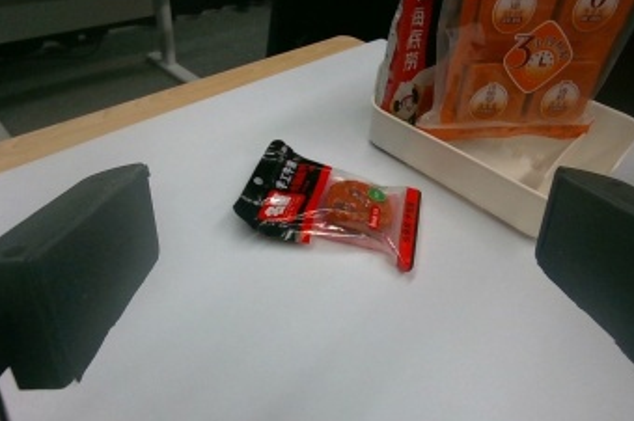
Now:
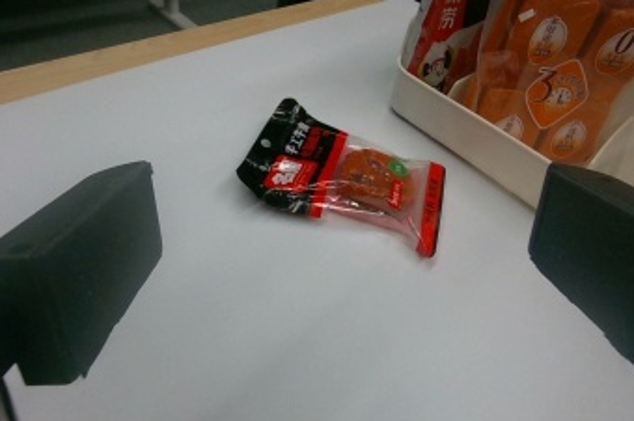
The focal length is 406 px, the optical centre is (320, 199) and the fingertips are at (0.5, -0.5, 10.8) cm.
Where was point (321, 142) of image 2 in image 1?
[308, 176]
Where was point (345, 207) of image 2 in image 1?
[331, 232]
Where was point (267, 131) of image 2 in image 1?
[259, 170]
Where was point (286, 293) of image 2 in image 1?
[281, 311]
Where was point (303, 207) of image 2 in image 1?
[293, 235]
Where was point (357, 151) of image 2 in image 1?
[339, 183]
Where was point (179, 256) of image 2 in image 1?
[182, 283]
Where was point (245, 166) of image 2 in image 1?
[240, 203]
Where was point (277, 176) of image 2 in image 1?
[269, 209]
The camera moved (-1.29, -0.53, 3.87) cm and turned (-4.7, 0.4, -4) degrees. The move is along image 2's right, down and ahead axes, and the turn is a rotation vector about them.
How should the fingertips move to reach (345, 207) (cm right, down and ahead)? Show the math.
In image 1: (331, 232)
Lens distortion: small
Corrected for the turn = (331, 232) rotated by (4.7, -0.4, 4) degrees = (327, 199)
Parallax in x = 327 - 345 = -18 px
Pixels from centre = 327 - 320 = 7 px
Depth = (focal length * move right - pixels from centre * move ahead) / parallax = (406 * (-1.29) - 7 * 3.87) / (-18) = (-523.74 - 27.09) / (-18) = -550.83 / (-18) = 30.6 cm
Right of the camera = (x - centre x) * depth / focal length = (345 - 320) * 30.6 / 406 = 1.9 cm
Down from the camera = (y - centre y) * depth / focal length = (207 - 199) * 30.6 / 406 = 0.6 cm
From the fingertips = (right, down, depth) - fingertips = (1.9, 0.6, 30.6) - (0.5, -0.5, 10.8) = (1.4, 1.1, 19.8) cm
Between the fingers? no
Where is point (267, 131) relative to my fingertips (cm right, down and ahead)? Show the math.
In image 1: (259, 170)
Lens distortion: small
Corrected for the turn = (259, 170) rotated by (4.7, -0.4, 4) degrees = (259, 132)
Parallax in x = 259 - 267 = -8 px, too small to triangulate
Estimated depth: about 32.9 cm
Right of the camera = (x - centre x) * depth / focal length = (267 - 320) * 32.9 / 406 = -4.3 cm
Down from the camera = (y - centre y) * depth / focal length = (131 - 199) * 32.9 / 406 = -5.5 cm
From the fingertips = (right, down, depth) - fingertips = (-4.3, -5.5, 32.9) - (0.5, -0.5, 10.8) = (-4.8, -5.0, 22.1) cm
Between the fingers? no
